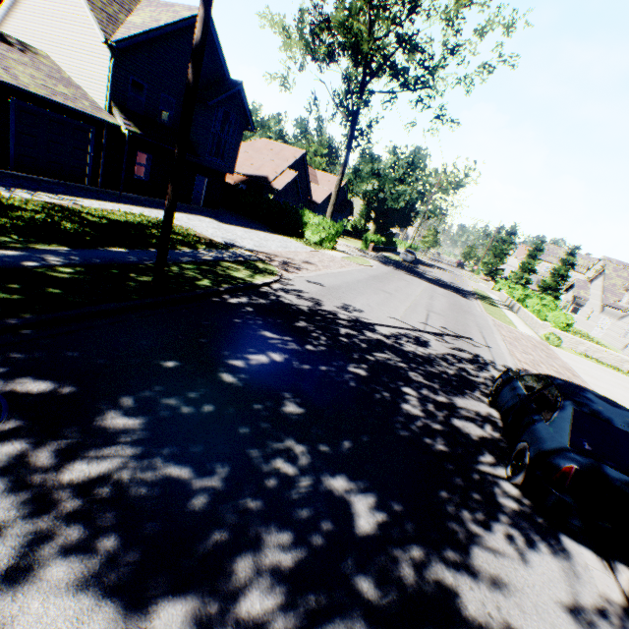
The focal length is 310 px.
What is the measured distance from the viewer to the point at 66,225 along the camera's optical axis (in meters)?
9.87

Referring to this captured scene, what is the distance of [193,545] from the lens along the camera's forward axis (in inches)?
111

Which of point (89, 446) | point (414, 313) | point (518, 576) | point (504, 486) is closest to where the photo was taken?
point (89, 446)

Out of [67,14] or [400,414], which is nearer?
[400,414]

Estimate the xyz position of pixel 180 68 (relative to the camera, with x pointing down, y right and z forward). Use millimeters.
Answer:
(-14825, -8078, 18938)

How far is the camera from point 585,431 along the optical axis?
468 cm

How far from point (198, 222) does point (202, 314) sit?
41.5ft

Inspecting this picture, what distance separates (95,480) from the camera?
10.1 feet

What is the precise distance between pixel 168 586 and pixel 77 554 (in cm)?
77

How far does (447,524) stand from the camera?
4.00 meters

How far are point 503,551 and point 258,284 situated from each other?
28.9 feet

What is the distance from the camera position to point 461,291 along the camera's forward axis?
102 ft

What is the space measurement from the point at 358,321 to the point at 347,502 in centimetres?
720

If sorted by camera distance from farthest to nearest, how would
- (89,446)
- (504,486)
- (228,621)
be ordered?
(504,486), (89,446), (228,621)

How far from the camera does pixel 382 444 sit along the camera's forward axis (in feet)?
16.5

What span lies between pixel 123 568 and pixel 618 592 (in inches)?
225

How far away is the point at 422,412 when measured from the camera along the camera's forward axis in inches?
253

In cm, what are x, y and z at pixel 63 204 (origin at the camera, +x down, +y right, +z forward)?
(-418, -957, 1198)

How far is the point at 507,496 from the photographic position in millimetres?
4895

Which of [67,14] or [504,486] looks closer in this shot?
[504,486]

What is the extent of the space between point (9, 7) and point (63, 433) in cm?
2788

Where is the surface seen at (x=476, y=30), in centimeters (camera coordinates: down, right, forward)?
(-1869, 1066, 2073)
